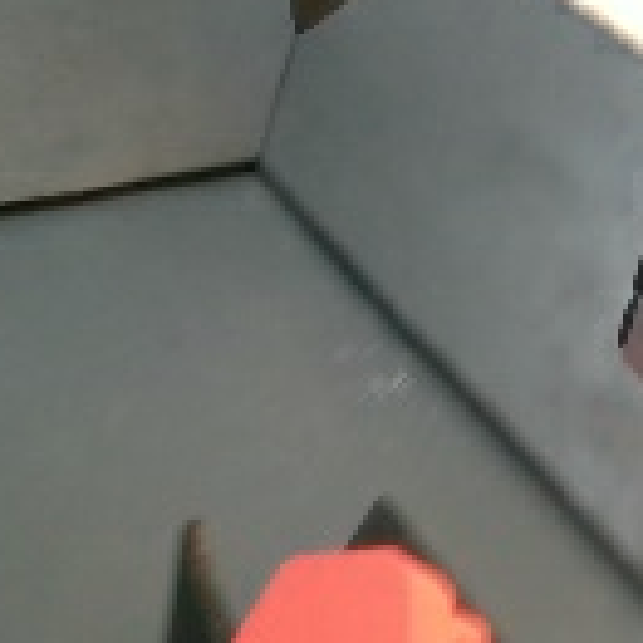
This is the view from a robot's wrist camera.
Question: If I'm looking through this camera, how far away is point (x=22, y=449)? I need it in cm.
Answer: roughly 34.6 cm

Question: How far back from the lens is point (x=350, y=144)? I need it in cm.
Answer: roughly 52.7 cm

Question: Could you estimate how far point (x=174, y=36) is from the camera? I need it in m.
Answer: roughly 0.515 m

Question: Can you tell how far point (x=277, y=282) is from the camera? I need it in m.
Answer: roughly 0.478 m

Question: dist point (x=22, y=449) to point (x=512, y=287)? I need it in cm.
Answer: roughly 26.6 cm

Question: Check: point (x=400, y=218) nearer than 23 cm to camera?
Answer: no

